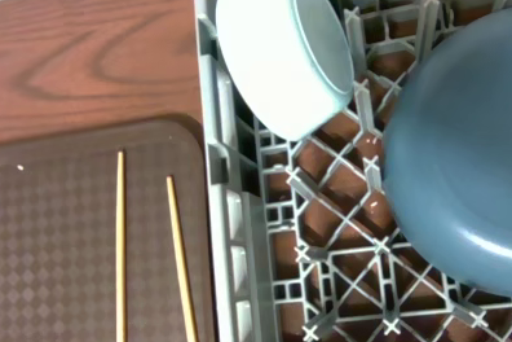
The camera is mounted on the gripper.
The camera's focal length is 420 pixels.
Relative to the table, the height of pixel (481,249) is 3.6 inches.
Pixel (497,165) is 3.9 inches above the table.
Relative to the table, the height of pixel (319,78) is 4.4 inches.
